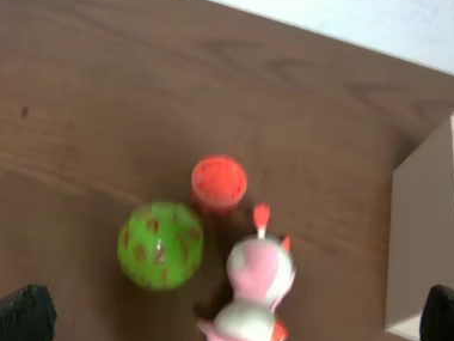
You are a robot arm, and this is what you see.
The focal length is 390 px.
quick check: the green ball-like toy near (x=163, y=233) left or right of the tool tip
left
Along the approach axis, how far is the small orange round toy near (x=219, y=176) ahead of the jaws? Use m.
0.25
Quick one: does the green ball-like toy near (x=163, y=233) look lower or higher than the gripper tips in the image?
higher
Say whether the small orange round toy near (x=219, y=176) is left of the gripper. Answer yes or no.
yes
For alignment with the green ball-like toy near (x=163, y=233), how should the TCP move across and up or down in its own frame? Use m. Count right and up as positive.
(-0.05, -0.09)
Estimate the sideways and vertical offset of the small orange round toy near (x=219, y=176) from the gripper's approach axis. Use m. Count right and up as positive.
(-0.01, -0.09)
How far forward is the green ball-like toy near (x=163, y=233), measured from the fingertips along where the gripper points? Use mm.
157
